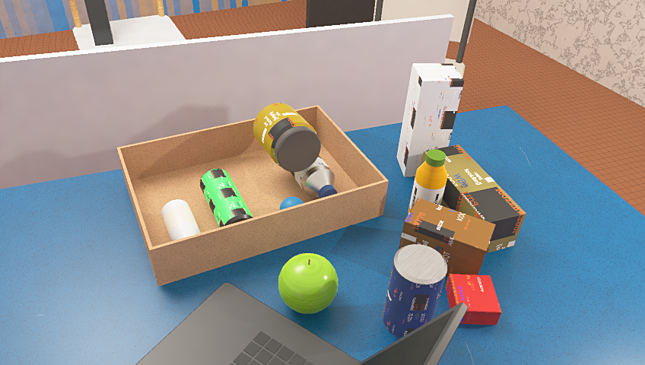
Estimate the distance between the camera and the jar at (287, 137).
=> Somewhere near 0.80m.
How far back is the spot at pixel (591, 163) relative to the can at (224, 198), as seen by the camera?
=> About 1.68m.
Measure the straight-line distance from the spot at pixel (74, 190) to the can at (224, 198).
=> ~0.29m
